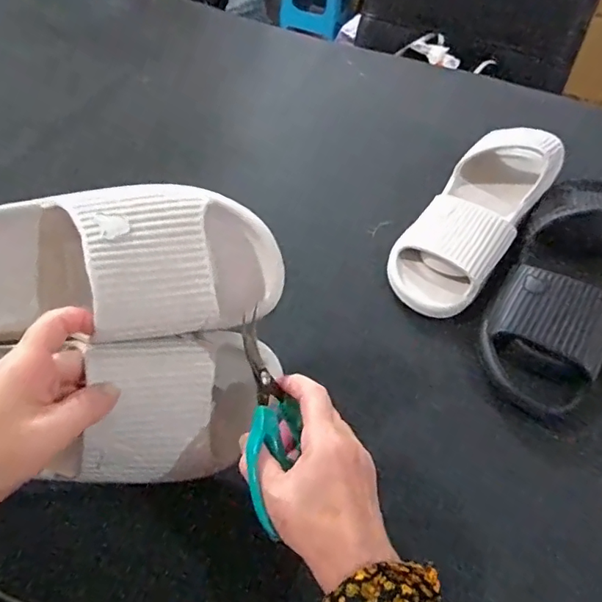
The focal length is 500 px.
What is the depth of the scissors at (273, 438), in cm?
35.0
